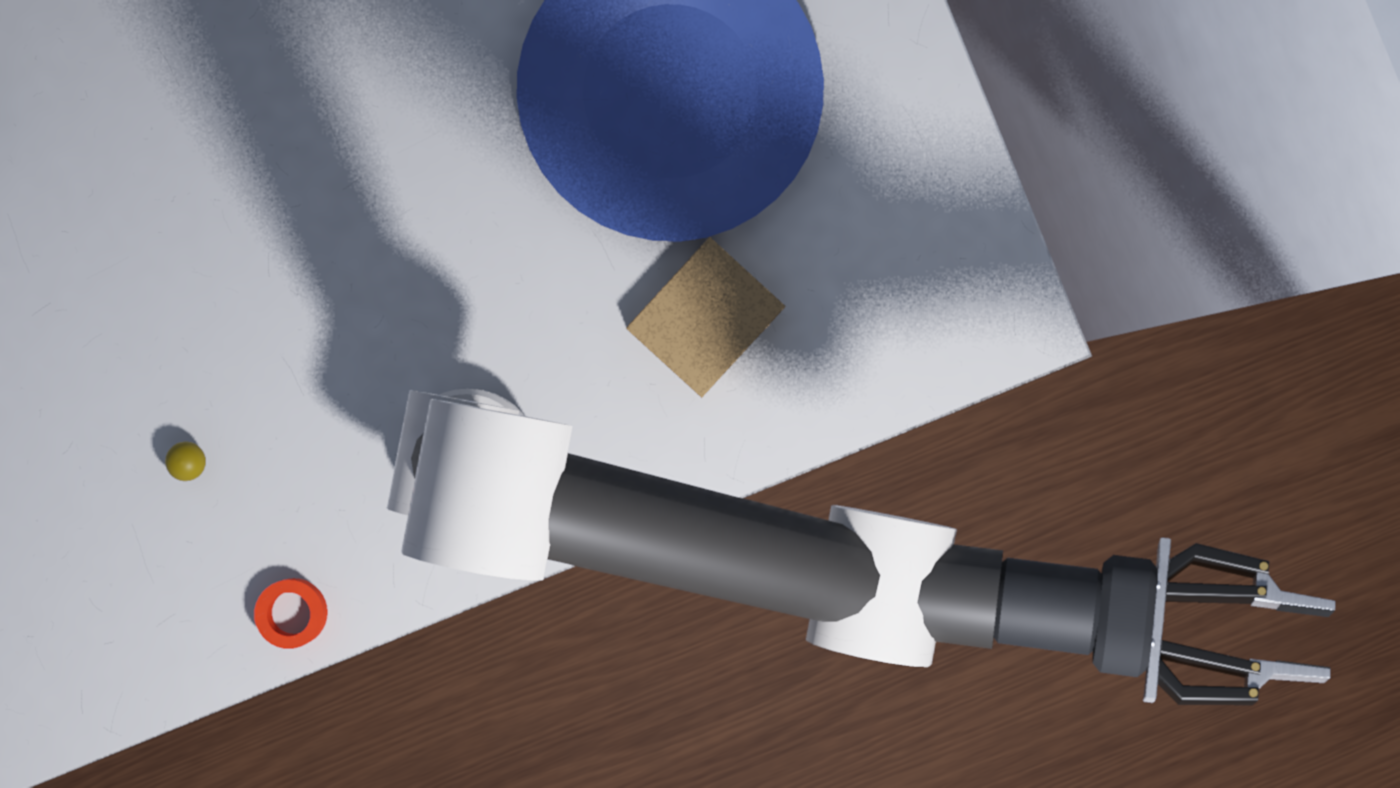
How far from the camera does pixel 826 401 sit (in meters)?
1.493

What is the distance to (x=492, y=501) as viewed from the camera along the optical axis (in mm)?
1028

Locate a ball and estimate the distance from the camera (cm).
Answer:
(185, 461), 146.2 cm

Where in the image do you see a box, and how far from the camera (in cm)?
(705, 317), 146.6 cm

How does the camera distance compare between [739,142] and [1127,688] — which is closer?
[739,142]

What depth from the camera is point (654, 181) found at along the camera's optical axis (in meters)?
1.490

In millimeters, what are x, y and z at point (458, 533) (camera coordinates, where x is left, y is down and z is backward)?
(124, 72, -1027)

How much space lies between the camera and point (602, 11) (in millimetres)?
1489

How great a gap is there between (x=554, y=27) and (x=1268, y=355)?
126.1 centimetres

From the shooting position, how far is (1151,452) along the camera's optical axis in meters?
2.431

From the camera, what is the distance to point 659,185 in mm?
1489

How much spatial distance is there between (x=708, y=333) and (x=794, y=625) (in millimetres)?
1020

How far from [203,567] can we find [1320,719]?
1.484 m

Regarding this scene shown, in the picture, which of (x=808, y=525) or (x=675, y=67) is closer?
(x=808, y=525)

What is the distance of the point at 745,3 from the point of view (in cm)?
148.7

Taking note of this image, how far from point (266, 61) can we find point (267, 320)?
194mm

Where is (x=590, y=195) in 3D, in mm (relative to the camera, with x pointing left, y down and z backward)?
(81, -147, -1481)

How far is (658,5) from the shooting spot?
149.4 cm

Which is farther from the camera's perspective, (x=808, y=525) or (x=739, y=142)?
(x=739, y=142)
